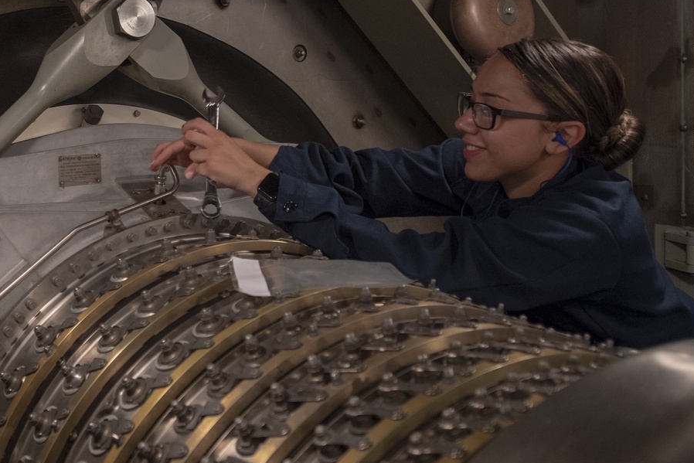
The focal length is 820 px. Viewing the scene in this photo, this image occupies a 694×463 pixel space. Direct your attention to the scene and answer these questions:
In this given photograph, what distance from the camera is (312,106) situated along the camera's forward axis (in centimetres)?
179

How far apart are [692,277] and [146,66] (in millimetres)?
1252

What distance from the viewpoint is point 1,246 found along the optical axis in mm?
1119

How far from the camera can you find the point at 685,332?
1.34 metres

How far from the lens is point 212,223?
119 cm

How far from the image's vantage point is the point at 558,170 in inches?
52.8

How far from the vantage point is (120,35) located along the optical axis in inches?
50.1

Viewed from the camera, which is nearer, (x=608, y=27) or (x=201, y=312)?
(x=201, y=312)

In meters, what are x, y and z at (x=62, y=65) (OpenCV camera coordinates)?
(-0.43, -0.25, 1.25)

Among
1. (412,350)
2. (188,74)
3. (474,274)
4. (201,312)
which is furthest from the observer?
(188,74)

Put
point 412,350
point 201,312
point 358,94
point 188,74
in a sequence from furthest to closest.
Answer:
1. point 358,94
2. point 188,74
3. point 201,312
4. point 412,350

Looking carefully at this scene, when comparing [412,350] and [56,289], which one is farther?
[56,289]

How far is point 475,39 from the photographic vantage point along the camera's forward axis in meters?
1.65

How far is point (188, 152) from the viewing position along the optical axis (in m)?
1.28

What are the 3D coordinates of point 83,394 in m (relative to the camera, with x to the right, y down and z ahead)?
(-0.29, 0.18, 0.91)

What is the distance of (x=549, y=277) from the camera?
3.88 ft

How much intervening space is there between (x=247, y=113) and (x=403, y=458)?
1148 mm

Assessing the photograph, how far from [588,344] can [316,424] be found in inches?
14.9

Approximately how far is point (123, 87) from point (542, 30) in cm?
90

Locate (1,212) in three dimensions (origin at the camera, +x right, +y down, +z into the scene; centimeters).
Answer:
(-47, -3, 113)

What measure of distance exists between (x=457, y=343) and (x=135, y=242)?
0.53 m

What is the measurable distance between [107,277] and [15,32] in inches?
22.9

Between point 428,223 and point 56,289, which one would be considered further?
point 428,223
